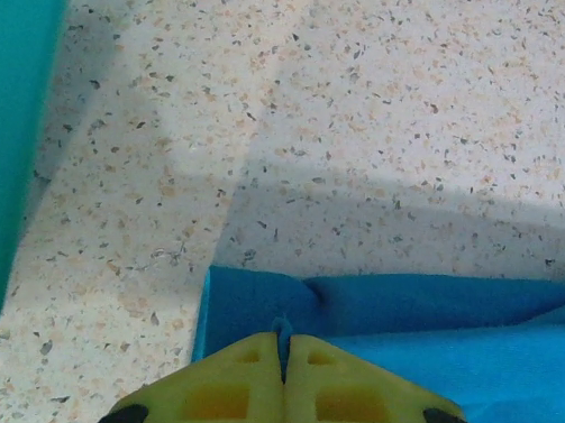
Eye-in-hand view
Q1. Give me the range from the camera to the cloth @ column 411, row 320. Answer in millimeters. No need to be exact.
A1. approx. 148 millimetres

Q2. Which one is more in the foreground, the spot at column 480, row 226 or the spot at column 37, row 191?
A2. the spot at column 37, row 191

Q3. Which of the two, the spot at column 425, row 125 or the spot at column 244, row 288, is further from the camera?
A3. the spot at column 425, row 125

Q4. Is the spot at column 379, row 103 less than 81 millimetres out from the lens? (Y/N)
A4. N

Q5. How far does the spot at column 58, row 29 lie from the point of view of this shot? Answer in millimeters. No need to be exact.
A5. approx. 151 millimetres

